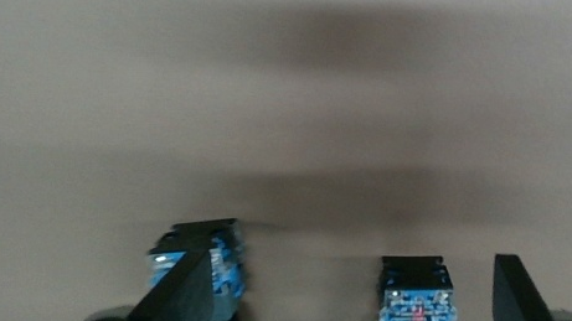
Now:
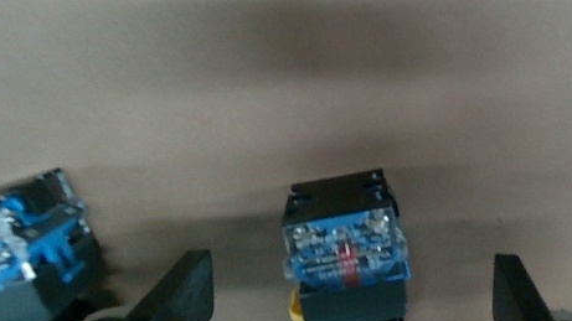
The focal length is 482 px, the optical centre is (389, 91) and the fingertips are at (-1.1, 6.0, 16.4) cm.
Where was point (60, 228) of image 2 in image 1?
[236, 261]
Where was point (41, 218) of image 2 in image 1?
[229, 254]
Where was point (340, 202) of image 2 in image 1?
[420, 280]
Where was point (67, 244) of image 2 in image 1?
[237, 270]
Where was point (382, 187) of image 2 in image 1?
[444, 272]
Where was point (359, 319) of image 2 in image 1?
out of view
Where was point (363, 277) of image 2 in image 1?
out of view
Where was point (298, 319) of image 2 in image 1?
out of view
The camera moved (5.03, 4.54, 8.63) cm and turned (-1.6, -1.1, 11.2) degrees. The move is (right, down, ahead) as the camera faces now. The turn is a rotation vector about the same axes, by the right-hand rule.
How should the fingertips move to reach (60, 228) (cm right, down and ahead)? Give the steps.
Match in image 1: (236, 261)
Lens distortion: small
With the camera's turn undone = (236, 261) rotated by (1.6, 1.1, -11.2) degrees = (282, 270)
Parallax in x = 282 - 60 = 222 px
Pixels from centre = 282 - 389 = -107 px
Depth = (focal length * move right - pixels from centre * move ahead) / parallax = (482 * 5.03 - (-107) * 8.63) / 222 = (2424.46 - (-923.41)) / 222 = 3347.87 / 222 = 15.1 cm
Right of the camera: about -10.5 cm
Down from the camera: about 4.3 cm
Offset = (right, down, depth) - fingertips = (-10.5, 4.3, 15.1) - (-1.1, 6.0, 16.4) = (-9.4, -1.7, -1.3) cm
Between the fingers? no
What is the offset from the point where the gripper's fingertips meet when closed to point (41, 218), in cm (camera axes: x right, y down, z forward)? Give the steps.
Match in image 1: (229, 254)
Lens distortion: small
With the camera's turn undone = (229, 254) rotated by (1.6, 1.1, -11.2) degrees = (273, 265)
Parallax in x = 273 - 41 = 232 px
Pixels from centre = 273 - 389 = -116 px
Depth = (focal length * move right - pixels from centre * move ahead) / parallax = (482 * 5.03 - (-116) * 8.63) / 232 = (2424.46 - (-1001.08)) / 232 = 3425.54 / 232 = 14.8 cm
Right of the camera: about -10.8 cm
Down from the camera: about 4.0 cm
Offset = (right, down, depth) - fingertips = (-10.8, 4.0, 14.8) - (-1.1, 6.0, 16.4) = (-9.7, -2.0, -1.6) cm
Between the fingers? no
